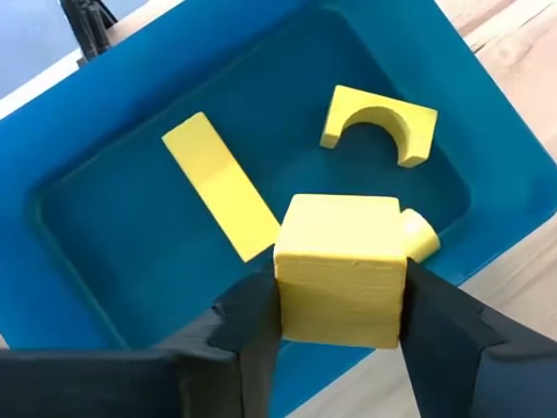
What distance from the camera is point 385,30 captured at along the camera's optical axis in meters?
0.221

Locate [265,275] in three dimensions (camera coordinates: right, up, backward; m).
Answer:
(-0.003, -0.016, -0.091)

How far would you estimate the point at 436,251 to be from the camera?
22.0 centimetres

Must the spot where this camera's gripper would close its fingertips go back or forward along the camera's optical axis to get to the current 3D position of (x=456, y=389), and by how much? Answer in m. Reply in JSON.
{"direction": "back", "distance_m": 0.045}

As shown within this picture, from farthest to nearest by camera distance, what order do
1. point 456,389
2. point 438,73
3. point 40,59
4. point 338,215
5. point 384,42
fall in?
point 40,59 → point 384,42 → point 438,73 → point 338,215 → point 456,389

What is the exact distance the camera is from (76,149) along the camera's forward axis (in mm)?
233

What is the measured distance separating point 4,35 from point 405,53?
1385 mm

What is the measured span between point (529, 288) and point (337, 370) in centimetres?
15.3

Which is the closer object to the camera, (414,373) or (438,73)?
(414,373)

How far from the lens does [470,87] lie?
0.188 m

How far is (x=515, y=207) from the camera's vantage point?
7.70 inches

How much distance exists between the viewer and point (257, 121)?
0.243m

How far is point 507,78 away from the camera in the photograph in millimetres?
242

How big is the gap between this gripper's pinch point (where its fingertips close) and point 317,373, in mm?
92

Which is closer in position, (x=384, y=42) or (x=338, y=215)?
(x=338, y=215)

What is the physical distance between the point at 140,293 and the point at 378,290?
19.1cm

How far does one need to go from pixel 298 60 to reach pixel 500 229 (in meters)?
0.159

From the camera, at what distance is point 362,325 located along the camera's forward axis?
9.0cm

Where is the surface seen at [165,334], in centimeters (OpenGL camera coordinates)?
(-7.0, -7.8, -23.7)

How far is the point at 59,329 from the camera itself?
0.203 meters

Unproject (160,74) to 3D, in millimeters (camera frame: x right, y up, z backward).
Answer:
(-67, 77, -221)

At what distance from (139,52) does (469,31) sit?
0.685 ft

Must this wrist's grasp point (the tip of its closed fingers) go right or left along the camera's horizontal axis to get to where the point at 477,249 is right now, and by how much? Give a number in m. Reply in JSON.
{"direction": "right", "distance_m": 0.086}

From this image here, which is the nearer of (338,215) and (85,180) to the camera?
(338,215)

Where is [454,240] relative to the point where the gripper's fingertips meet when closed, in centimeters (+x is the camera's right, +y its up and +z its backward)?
(8.7, 0.1, -10.9)

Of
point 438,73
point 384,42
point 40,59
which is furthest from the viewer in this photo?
point 40,59
